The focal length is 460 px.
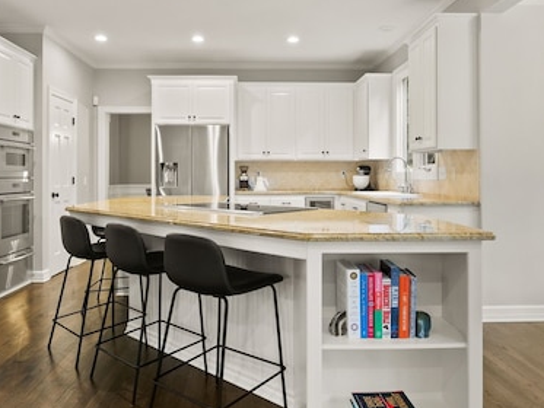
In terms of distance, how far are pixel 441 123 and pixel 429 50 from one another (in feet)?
2.03

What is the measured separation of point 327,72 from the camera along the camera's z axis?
21.2ft

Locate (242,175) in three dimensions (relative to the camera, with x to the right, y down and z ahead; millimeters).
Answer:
(-415, -411, 6462)

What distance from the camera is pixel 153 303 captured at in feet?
10.00

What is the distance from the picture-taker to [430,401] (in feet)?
6.87

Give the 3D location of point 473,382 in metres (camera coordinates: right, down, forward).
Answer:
(0.79, 0.70, 1.89)

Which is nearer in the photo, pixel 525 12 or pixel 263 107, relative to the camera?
pixel 525 12

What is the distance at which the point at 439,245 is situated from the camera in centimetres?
185

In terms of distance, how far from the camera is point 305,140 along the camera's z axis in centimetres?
625

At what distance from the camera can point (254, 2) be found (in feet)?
13.3

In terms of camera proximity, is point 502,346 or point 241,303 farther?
point 502,346

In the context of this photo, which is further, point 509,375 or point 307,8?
point 307,8

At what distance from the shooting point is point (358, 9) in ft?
14.0

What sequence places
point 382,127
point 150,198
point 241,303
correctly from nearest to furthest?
point 241,303 < point 150,198 < point 382,127

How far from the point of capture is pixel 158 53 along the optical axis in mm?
5689

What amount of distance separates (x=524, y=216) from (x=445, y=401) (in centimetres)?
210

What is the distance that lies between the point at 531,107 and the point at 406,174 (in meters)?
1.84

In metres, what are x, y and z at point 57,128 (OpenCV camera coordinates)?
(-2.43, -0.86, 5.12)

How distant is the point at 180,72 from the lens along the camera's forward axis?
20.4ft

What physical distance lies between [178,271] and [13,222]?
3106mm

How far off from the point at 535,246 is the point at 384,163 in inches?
107

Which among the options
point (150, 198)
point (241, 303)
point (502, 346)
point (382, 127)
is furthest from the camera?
point (382, 127)

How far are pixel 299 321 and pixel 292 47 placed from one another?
4168 mm
